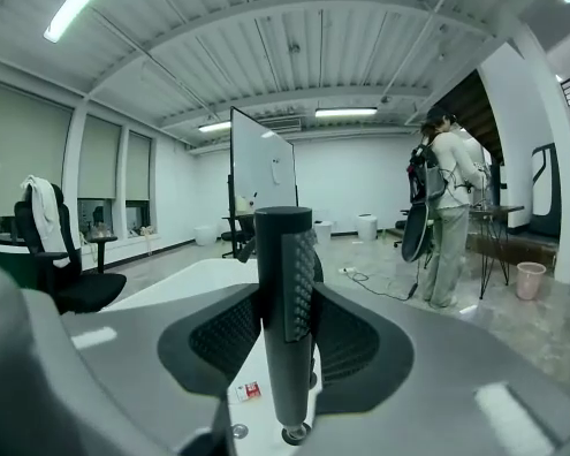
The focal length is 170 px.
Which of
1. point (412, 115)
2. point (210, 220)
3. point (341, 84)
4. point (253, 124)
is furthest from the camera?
point (210, 220)

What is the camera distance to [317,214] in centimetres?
402.9

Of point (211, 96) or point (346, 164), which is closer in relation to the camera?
point (211, 96)

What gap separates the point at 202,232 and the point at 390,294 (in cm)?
392.3

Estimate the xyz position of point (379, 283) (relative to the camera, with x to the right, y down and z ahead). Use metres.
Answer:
(0.988, 0.616, 1.706)

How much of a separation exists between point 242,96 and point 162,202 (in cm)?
278.9

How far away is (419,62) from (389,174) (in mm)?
2570

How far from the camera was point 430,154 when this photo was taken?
0.967 m

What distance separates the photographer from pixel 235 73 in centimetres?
188.6

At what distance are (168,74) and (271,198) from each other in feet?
7.075

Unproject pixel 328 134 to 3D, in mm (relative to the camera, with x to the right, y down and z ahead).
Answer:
(1004, -2119, 3526)

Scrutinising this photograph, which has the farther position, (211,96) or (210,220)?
(210,220)

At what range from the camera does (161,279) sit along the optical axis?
2.132 m

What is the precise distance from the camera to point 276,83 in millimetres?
2202

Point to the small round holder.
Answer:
(288, 437)

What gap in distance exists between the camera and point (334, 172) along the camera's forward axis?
3923 mm

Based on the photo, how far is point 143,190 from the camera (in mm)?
3041

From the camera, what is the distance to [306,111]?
307.6 centimetres
